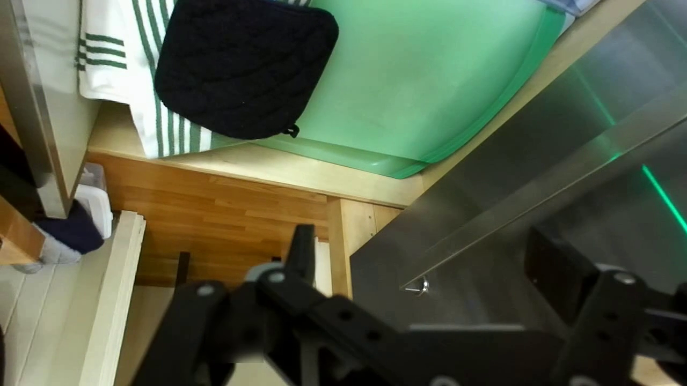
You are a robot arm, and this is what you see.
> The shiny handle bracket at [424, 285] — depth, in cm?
roughly 40.5 centimetres
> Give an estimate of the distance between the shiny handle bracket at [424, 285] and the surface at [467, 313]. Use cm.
roughly 6.4 centimetres
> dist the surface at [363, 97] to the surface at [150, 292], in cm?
roughly 240.9 centimetres
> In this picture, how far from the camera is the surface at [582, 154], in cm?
roughly 24.8 centimetres
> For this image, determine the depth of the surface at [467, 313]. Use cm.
roughly 34.8 centimetres
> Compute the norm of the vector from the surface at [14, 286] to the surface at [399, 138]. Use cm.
roughly 158.2 centimetres
